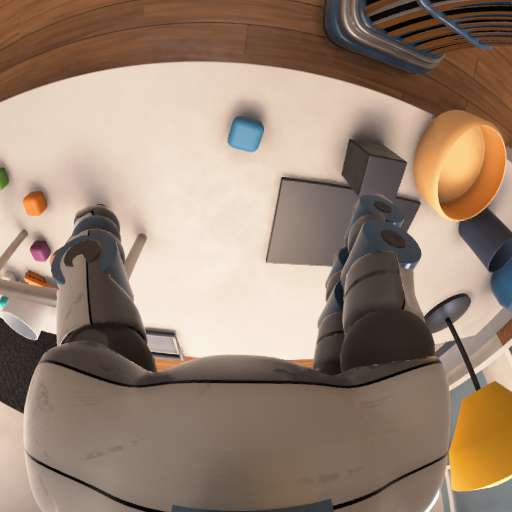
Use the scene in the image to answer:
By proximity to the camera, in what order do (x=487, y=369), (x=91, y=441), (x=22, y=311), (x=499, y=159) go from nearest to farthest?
1. (x=91, y=441)
2. (x=499, y=159)
3. (x=22, y=311)
4. (x=487, y=369)

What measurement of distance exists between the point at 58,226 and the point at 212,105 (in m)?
0.315

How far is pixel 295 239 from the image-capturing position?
1.146 feet

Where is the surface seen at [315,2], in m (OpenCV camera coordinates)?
(0.221, -0.941, 0.553)

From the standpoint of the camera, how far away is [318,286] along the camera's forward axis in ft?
1.421

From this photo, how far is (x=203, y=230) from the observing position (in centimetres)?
34.2

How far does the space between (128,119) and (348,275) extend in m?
0.287

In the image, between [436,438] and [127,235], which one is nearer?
[436,438]

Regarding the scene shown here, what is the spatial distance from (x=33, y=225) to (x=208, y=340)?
17.62 inches

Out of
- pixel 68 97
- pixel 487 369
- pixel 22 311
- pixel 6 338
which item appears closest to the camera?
pixel 68 97

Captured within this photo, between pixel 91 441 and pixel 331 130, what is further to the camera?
pixel 331 130

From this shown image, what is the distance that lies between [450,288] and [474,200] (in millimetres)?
289

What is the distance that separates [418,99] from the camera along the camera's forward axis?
0.790 metres

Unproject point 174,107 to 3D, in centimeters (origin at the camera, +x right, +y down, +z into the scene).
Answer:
(-8.9, -16.3, 22.8)

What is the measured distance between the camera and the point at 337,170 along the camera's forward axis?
287 mm

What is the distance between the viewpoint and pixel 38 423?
0.024 m

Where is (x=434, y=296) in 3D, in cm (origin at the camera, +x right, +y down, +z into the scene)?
(43.3, 9.8, 48.8)

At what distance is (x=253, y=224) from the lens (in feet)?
1.113

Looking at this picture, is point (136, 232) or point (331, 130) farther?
point (136, 232)

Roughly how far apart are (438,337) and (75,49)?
1.801 m

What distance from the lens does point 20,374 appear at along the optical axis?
22.09 inches

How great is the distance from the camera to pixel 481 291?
1.651 feet
